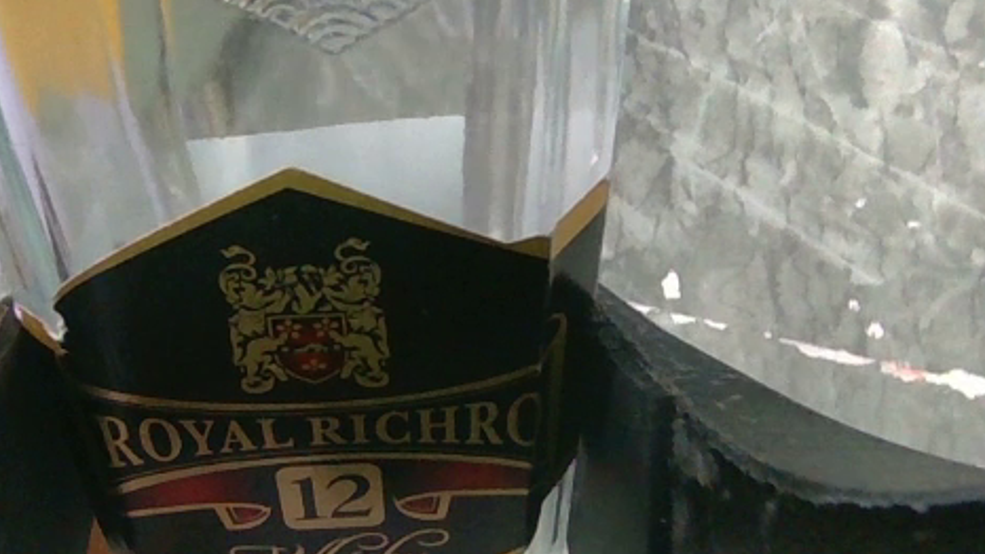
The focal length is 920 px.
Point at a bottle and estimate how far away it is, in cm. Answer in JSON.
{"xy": [282, 100], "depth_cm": 8.9}
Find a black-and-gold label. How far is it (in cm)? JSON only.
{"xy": [320, 341], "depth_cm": 9.8}
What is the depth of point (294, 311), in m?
0.096
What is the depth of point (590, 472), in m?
0.112
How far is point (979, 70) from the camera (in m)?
0.246
